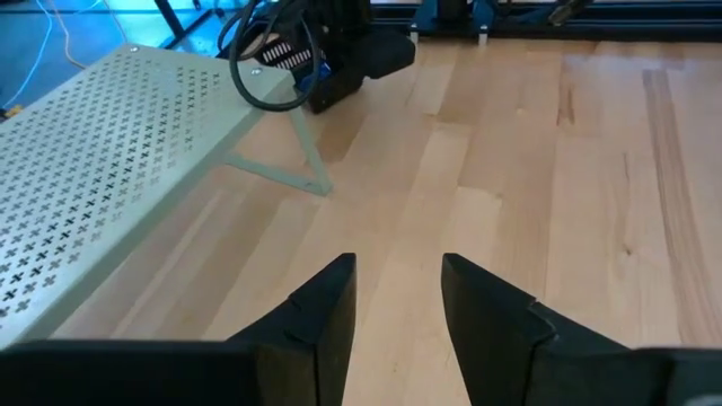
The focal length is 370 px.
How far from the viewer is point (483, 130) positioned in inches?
17.30

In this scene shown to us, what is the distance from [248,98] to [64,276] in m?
0.165

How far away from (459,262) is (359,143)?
14.75 inches

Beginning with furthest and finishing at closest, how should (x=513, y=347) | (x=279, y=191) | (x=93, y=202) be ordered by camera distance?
(x=279, y=191) > (x=93, y=202) > (x=513, y=347)

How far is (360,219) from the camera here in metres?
0.388

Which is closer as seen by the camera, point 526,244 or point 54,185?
point 54,185

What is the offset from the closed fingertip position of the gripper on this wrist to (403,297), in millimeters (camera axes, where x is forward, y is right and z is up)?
(218, 25, -62)

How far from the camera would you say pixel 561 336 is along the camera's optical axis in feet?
0.197

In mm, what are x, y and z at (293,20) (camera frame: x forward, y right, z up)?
(370, -72, 189)

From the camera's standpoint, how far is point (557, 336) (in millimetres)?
60

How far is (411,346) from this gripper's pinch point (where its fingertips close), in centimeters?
21.5

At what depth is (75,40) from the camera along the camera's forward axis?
117.77 inches

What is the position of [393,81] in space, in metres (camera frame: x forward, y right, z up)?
(0.530, 0.042, 0.182)

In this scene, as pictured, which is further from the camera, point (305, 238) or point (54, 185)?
point (305, 238)

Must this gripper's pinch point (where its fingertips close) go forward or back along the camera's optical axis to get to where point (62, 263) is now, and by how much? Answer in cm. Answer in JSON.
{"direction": "forward", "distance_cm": 10.2}

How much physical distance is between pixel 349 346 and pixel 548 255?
293 millimetres

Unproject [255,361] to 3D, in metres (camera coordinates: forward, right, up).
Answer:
(0.035, -0.010, -0.015)

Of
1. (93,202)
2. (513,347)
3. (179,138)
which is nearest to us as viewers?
(513,347)

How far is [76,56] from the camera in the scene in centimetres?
279.0

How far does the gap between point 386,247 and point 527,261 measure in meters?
0.130

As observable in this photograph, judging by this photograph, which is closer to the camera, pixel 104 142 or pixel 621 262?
pixel 104 142

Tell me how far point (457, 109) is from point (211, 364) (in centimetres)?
47.5

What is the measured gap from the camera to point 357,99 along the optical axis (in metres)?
0.517

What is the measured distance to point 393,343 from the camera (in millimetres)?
304

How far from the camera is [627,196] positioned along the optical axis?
35.2cm

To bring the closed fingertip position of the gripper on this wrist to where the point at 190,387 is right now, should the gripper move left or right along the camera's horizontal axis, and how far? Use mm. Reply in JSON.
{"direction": "left", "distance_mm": 27}

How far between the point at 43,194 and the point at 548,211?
420mm
